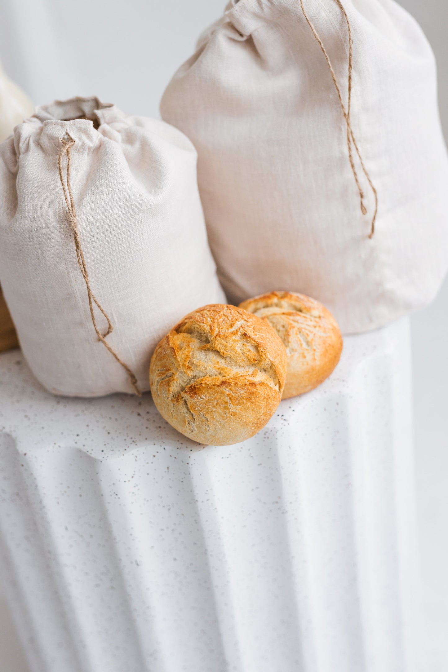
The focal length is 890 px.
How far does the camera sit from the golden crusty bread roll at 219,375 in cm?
about 55.4 cm
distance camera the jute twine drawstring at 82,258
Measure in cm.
about 55.9 cm
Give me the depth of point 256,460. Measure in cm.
about 60.6 cm
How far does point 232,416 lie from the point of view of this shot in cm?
about 54.8 cm
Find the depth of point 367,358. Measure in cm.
about 65.1 cm
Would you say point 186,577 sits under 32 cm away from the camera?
no
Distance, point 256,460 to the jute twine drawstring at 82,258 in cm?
about 18.0 cm
